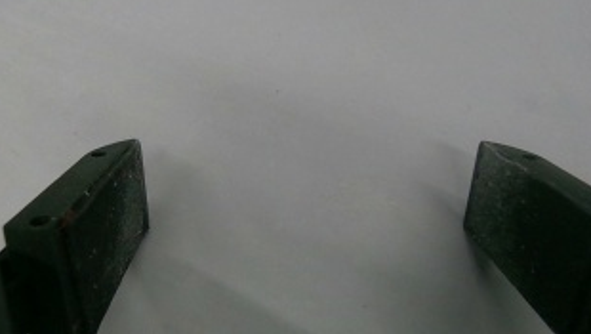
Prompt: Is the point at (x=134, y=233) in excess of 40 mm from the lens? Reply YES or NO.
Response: YES

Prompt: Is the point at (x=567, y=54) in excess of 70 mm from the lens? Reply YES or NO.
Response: YES

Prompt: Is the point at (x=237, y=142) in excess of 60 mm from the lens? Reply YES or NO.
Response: YES

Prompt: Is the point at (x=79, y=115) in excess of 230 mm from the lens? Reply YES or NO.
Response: NO

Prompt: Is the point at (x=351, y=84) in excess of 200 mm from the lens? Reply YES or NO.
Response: NO

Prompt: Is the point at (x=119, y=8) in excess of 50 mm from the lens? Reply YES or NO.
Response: YES

